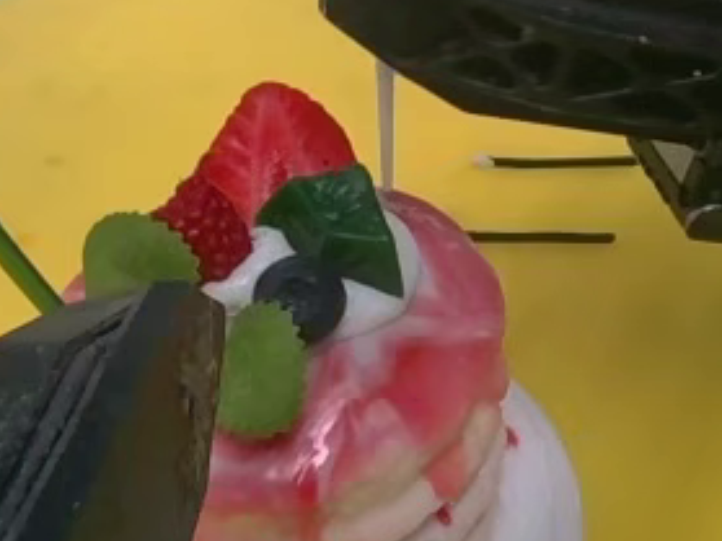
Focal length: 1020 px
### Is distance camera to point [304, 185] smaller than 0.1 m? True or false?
false

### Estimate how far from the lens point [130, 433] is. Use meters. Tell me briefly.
0.073 m, roughly.

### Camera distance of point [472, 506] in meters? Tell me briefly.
It's 0.203 m away.

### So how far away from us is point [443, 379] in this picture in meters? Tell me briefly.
Roughly 0.180 m from the viewpoint.

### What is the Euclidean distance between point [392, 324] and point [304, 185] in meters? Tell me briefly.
My estimate is 0.029 m.

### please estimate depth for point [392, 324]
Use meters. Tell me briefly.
It's roughly 0.180 m from the lens.

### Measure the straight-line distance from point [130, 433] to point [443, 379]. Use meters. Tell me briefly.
Close to 0.112 m.

